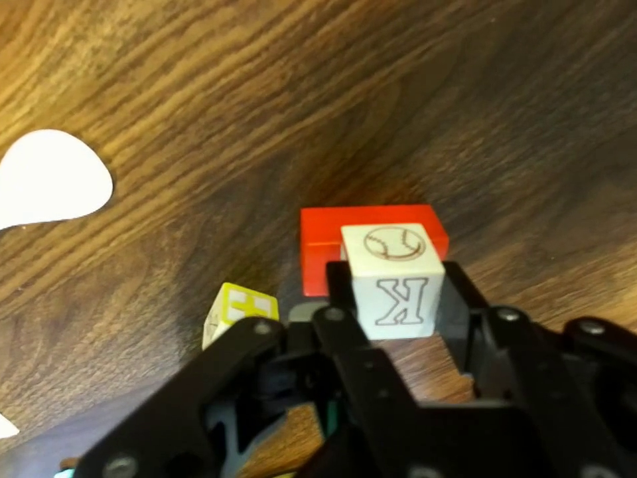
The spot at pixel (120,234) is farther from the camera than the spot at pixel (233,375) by 11.8 cm.
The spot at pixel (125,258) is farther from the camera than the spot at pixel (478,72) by 3.5 cm.
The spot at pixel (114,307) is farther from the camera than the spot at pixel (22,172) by 5.6 cm.
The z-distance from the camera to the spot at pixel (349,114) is 19.6 cm.
